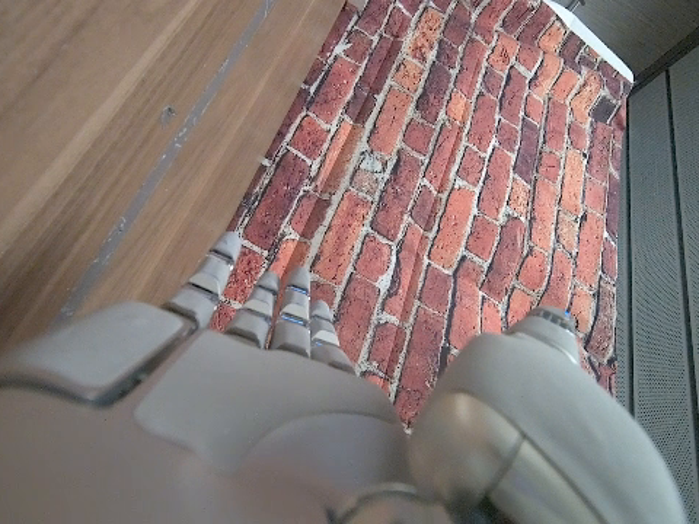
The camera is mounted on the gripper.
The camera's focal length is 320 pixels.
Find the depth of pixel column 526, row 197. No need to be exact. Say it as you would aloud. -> seventy-eight centimetres
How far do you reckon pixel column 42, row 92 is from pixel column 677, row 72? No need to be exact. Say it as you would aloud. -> two hundred eighty-nine centimetres
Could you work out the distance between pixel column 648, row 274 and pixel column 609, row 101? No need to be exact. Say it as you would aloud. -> ninety-two centimetres
